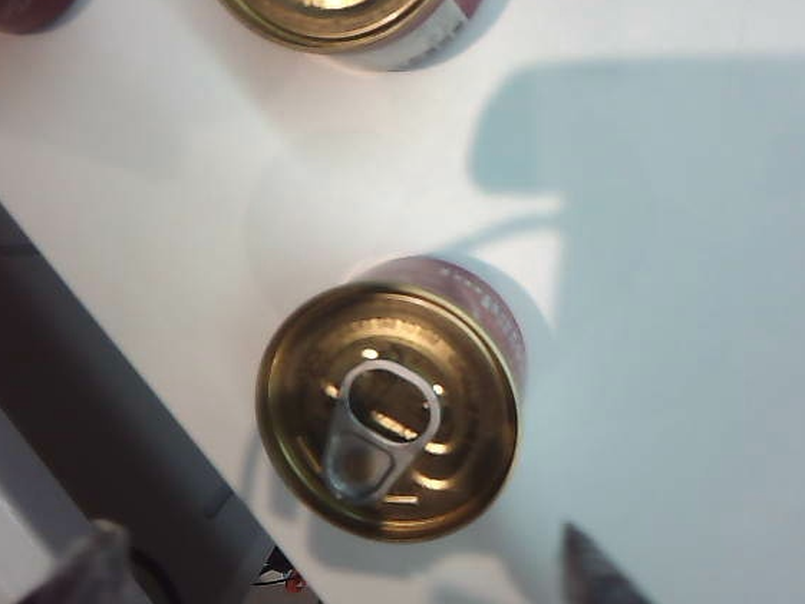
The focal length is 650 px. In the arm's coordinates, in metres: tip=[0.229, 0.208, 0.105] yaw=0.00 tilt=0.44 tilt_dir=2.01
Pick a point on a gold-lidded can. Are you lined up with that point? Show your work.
Gold-lidded can: pixel (391, 379)
Where the gripper would land: (392, 455)
Error right in the picture ≈ -0.001 m
Error up in the picture ≈ 0.014 m
Picture right, in the arm's axes = (cos(yaw), sin(yaw)) = (cos(0.00), sin(0.00)) = (1.000, 0.000)
Picture up, in the arm's axes = (-sin(yaw), cos(yaw)) = (0.000, 1.000)
Move = error right * picture right + error up * picture up = -0.001 * (1.000, 0.000) + 0.014 * (0.000, 1.000) = (-0.001, 0.014) m
New position = tip + move = (0.229, 0.208) + (-0.001, 0.014) = (0.228, 0.222) m
Length of the move = sqrt((-0.001)^2 + 0.014^2) = 0.014 m
Lined up (within 0.02 m)? 0.014 < 0.02, so yes
